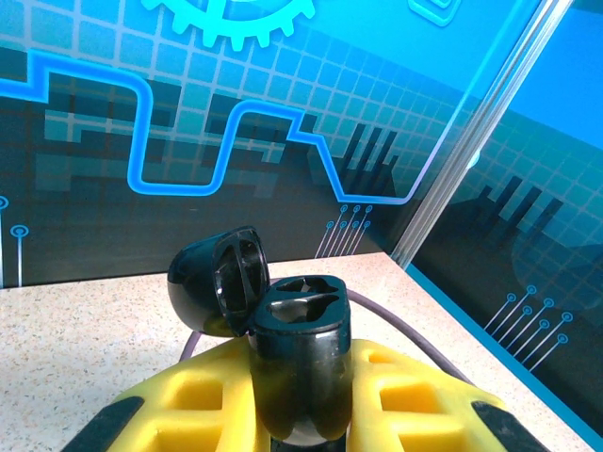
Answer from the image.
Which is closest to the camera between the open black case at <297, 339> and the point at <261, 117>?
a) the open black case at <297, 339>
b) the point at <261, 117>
a
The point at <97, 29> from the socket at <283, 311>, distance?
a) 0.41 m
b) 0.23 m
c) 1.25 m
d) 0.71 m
a
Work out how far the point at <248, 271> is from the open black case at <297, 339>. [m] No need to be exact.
0.03 m
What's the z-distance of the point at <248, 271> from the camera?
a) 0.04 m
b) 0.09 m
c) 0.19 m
b
